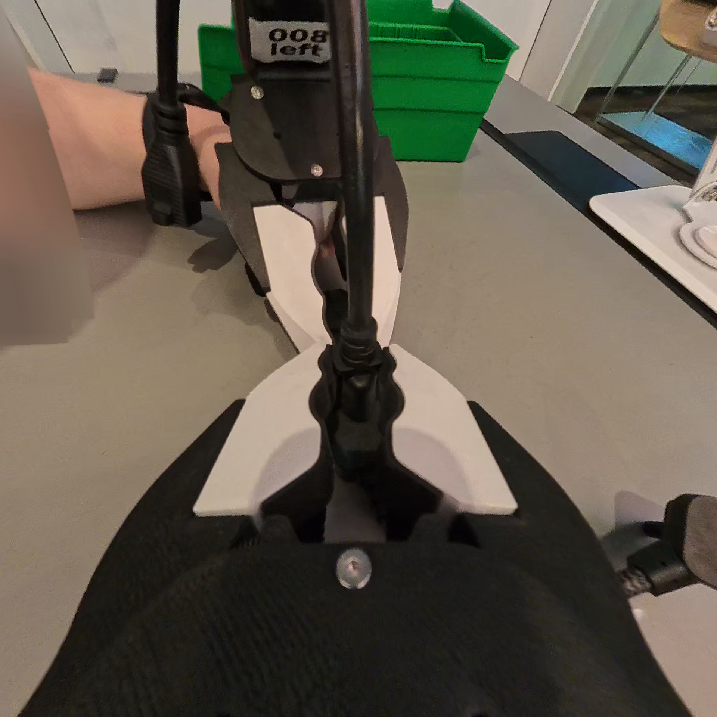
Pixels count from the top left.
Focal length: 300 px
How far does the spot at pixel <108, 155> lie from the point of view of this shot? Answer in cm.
approximately 22.4 cm
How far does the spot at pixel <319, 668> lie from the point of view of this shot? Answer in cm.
approximately 4.0 cm
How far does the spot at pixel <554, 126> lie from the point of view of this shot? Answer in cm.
approximately 45.2 cm
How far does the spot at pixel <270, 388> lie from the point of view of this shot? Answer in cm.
approximately 9.8 cm
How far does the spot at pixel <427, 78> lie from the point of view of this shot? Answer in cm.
approximately 28.9 cm
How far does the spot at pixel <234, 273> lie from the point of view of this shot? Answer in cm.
approximately 23.8 cm
